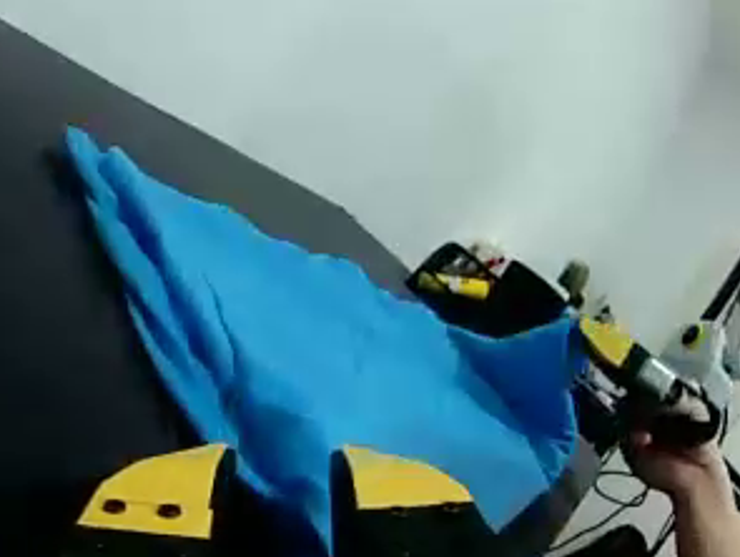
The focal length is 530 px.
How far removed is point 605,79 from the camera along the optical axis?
4.901 feet

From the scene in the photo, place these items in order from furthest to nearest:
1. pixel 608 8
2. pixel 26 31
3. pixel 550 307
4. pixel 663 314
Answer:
pixel 663 314 > pixel 608 8 > pixel 550 307 > pixel 26 31

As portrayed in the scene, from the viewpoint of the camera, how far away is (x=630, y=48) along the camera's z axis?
4.925 feet

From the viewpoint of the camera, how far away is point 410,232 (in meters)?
1.272

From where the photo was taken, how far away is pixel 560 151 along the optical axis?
1.553 meters

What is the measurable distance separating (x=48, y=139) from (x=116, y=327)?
0.185 meters

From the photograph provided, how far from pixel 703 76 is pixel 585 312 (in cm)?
137.3

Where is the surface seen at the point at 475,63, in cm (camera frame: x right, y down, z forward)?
(23.4, -44.1, 104.3)

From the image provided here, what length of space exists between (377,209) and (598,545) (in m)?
1.874

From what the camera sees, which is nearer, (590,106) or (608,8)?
(608,8)

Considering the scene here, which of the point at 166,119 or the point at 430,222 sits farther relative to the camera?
the point at 430,222

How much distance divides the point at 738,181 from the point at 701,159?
23.1 centimetres

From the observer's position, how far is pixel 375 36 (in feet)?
2.736

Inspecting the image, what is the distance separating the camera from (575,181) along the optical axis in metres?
1.780

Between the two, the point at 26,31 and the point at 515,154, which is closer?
the point at 26,31

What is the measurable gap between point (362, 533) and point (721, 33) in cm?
305.9

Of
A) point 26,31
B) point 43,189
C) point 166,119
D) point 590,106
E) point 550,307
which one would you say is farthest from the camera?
point 590,106

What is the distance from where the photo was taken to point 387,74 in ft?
2.979

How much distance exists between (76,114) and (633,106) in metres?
1.943

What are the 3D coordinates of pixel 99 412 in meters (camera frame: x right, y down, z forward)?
(-0.084, 0.045, 0.151)

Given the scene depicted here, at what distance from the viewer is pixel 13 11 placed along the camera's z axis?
0.459 metres

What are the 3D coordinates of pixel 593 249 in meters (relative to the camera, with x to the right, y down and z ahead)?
(1.080, -0.112, 2.403)

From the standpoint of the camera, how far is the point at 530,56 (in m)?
1.158
